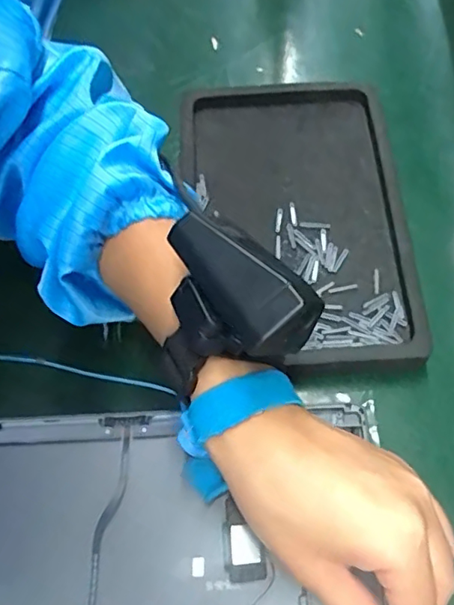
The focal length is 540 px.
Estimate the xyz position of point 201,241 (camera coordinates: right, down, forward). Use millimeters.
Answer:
(-8, -21, 228)

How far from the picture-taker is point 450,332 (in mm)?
351

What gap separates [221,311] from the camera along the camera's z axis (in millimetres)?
219

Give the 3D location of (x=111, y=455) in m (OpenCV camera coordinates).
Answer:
(-0.059, 0.084, 0.278)

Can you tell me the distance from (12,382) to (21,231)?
4.23 inches

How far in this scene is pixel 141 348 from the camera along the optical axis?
36.0 centimetres

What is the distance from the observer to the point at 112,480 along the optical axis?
27.3 centimetres

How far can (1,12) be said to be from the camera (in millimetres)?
282

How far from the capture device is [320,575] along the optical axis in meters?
0.203

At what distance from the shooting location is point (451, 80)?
0.480 meters

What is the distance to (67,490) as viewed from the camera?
0.901 ft

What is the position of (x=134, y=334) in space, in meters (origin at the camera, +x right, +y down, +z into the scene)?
(-0.058, 0.026, 0.361)

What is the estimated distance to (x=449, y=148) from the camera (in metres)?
0.446

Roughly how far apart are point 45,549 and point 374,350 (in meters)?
0.214

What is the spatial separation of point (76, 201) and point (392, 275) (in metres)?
0.207
